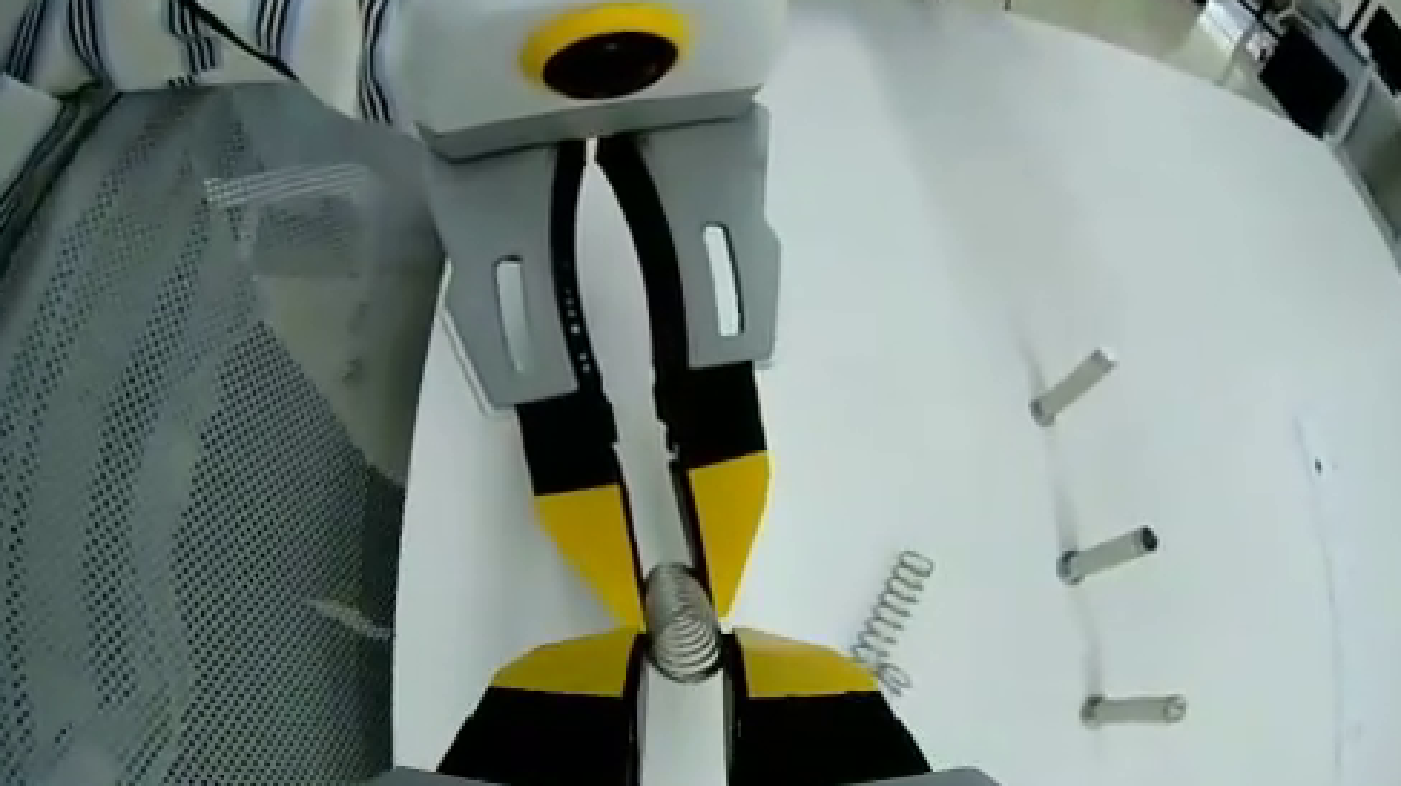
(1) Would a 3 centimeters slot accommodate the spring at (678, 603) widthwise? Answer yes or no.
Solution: yes
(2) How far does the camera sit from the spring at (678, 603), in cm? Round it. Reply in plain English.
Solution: Roughly 13 centimeters.
